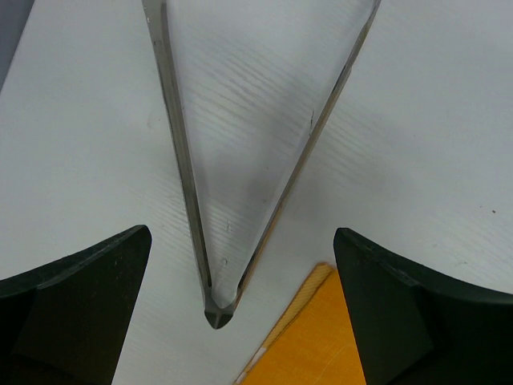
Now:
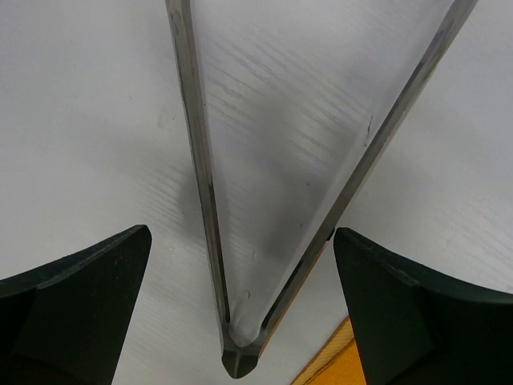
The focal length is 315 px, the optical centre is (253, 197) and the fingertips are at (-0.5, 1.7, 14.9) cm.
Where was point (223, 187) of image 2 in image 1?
[200, 173]
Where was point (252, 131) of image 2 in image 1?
[221, 127]
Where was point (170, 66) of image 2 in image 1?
[155, 79]
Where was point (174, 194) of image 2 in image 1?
[161, 180]
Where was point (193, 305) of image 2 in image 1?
[179, 271]
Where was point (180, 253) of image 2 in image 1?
[168, 229]
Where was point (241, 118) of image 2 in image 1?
[212, 117]
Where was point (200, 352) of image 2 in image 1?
[188, 313]
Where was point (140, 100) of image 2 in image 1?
[132, 106]
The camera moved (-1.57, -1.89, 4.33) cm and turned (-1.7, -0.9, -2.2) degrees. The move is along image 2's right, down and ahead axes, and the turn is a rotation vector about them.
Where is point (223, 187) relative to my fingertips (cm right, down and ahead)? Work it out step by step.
In image 1: (200, 173)
Lens distortion: small
Corrected for the turn = (200, 173) rotated by (1.7, 0.9, 2.2) degrees = (206, 162)
Disparity in y = 162 − 187 = -25 px
Pixels from centre = 162 − 197 = -35 px
Depth = (focal length × move down − pixels from centre × move ahead) / disparity = (315 × (-1.89) − (-35) × 4.33) / (-25) = (-595.35 − (-151.55)) / (-25) = -443.8 / (-25) = 17.8 cm
Right of the camera = (x − centre x) × depth / focal length = (223 − 253) × 17.8 / 315 = -1.7 cm
Down from the camera = (y − centre y) × depth / focal length = (187 − 197) × 17.8 / 315 = -0.6 cm
From the fingertips = (right, down, depth) − fingertips = (-1.7, -0.6, 17.8) − (-0.5, 1.7, 14.9) = (-1.2, -2.3, 2.9) cm
Between the fingers? no
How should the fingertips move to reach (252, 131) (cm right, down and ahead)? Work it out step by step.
In image 1: (221, 127)
Lens distortion: small
Corrected for the turn = (221, 127) rotated by (1.7, 0.9, 2.2) degrees = (229, 116)
Disparity in x = 229 − 252 = -23 px
Pixels from centre = 229 − 253 = -24 px
Depth = (focal length × move right − pixels from centre × move ahead) / disparity = (315 × (-1.57) − (-24) × 4.33) / (-23) = (-494.55 − (-103.92)) / (-23) = -390.63 / (-23) = 17.0 cm
Right of the camera = (x − centre x) × depth / focal length = (252 − 253) × 17.0 / 315 = -0.1 cm
Down from the camera = (y − centre y) × depth / focal length = (131 − 197) × 17.0 / 315 = -3.6 cm
From the fingertips = (right, down, depth) − fingertips = (-0.1, -3.6, 17.0) − (-0.5, 1.7, 14.9) = (0.4, -5.3, 2.1) cm
Between the fingers? no
